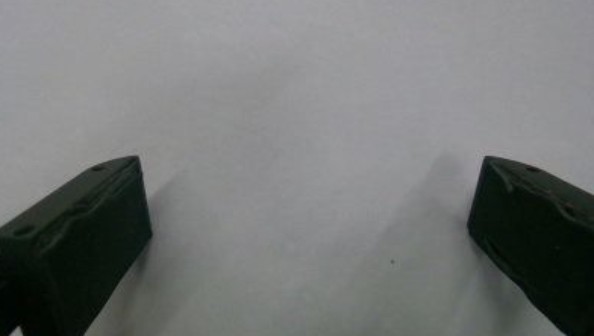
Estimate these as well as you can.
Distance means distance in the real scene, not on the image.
The segment joining point (447, 52) and point (146, 215) has a length of 12.1 cm.
The segment joining point (364, 241) and point (97, 38) has a length of 12.4 cm.
The segment joining point (449, 324) and point (344, 124) has a length of 6.7 cm.
The camera sees point (364, 241) at a depth of 9.8 cm.
The range from the camera to point (141, 6) is 13.3 cm.
Judging by eye, point (344, 124) is 11.3 cm from the camera.
Along the camera's viewing axis, point (97, 38) is 12.5 cm out.
In the comparison between point (447, 52) and point (449, 324), the closer to the camera is point (449, 324).
